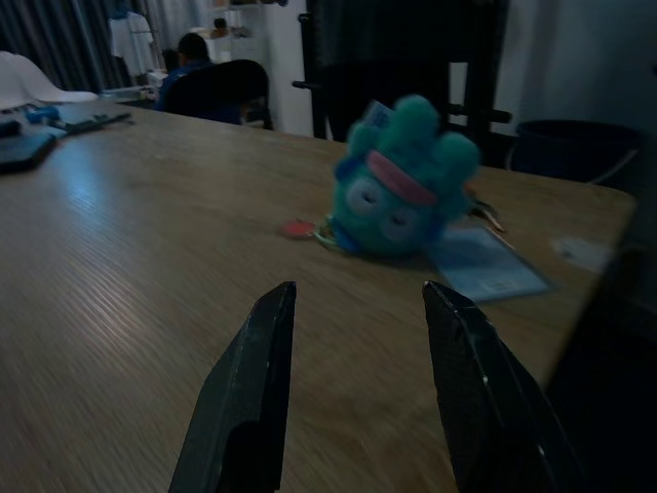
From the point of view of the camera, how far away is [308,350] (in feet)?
0.75

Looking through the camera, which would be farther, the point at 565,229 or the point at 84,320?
the point at 565,229

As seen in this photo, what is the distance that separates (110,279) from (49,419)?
12.5 centimetres

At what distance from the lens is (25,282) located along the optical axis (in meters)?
0.30

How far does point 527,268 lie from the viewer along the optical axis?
28.7cm

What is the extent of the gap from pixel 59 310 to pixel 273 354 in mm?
253

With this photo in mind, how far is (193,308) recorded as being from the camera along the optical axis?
0.865ft

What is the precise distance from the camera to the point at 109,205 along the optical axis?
0.43 meters

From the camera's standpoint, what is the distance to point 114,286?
0.950ft

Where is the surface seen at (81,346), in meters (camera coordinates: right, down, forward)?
(-0.142, 0.058, 0.234)

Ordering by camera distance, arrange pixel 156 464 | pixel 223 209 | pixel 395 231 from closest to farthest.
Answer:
pixel 156 464 → pixel 395 231 → pixel 223 209

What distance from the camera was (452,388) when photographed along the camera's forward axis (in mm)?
84

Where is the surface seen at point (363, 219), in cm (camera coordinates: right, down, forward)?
(2.6, -1.9, 29.2)

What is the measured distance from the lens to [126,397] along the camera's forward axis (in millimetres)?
200

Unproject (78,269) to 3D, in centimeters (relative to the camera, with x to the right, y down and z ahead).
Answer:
(-19.1, 1.8, 31.2)

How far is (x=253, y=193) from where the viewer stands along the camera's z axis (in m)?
0.44

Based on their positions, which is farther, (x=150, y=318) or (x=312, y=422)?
(x=150, y=318)

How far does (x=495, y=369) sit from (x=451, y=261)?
0.759 feet

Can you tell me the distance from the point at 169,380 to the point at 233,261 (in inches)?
4.70

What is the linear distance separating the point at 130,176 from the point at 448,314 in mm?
517

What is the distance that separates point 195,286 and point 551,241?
270mm

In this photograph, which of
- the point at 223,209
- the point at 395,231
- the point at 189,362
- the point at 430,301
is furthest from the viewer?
the point at 223,209

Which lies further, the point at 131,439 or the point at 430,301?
the point at 131,439
